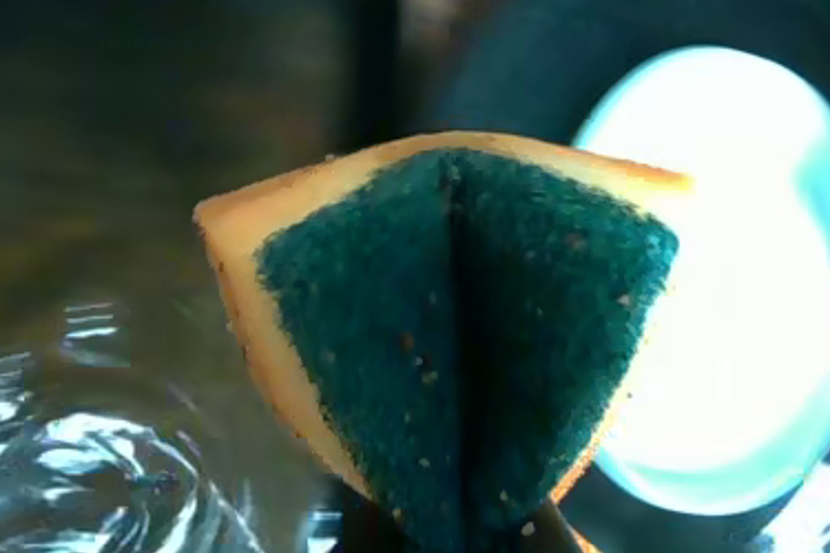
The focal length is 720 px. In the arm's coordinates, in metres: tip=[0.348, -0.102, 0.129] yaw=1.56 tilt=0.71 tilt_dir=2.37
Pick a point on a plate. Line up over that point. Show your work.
Plate: pixel (738, 279)
Going straight down, the gripper lands at: (219, 360)
Offset right in the image ≈ 0.225 m
Offset up in the image ≈ 0.022 m
Image right, in the arm's axes = (cos(yaw), sin(yaw)) = (cos(1.56), sin(1.56)) = (0.011, 1.000)
Image up, in the arm's axes = (-sin(yaw), cos(yaw)) = (-1.000, 0.011)
Move = offset right × image right + offset up × image up = 0.225 × (0.011, 1.000) + 0.022 × (-1.000, 0.011) = (-0.020, 0.225) m
Goal = tip + move = (0.348, -0.102) + (-0.020, 0.225) = (0.328, 0.123) m
Length of the move = √((-0.020)² + 0.225²) = 0.226 m
Already lined up (within 0.02 m)? 0.226 ≥ 0.02, so no
